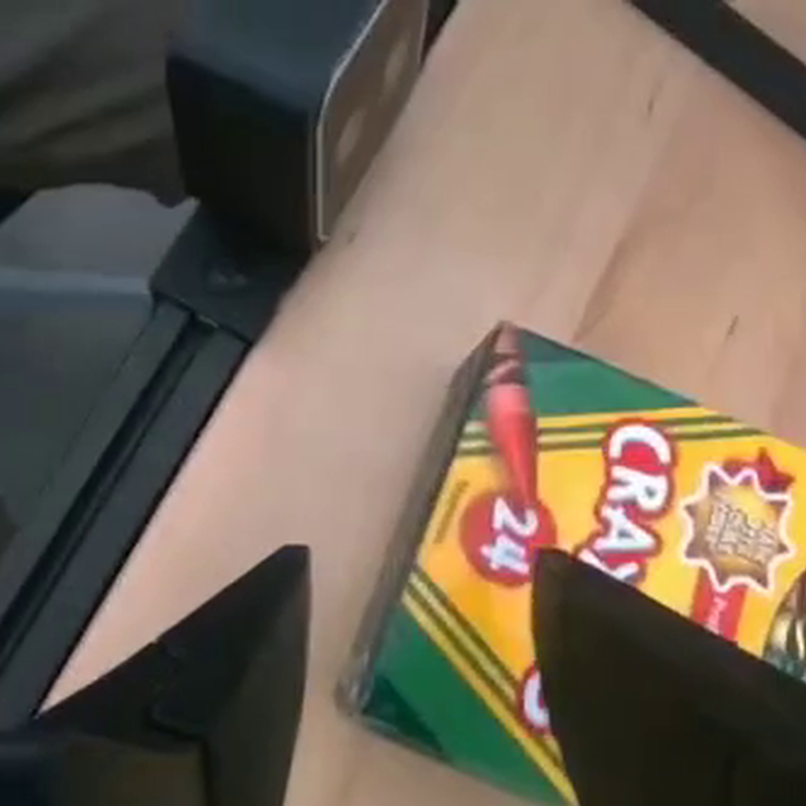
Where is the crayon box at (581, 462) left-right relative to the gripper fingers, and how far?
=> Right by 27 mm
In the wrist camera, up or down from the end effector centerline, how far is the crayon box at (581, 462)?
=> Up by 5 mm
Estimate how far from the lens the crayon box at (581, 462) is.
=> Approx. 134 mm
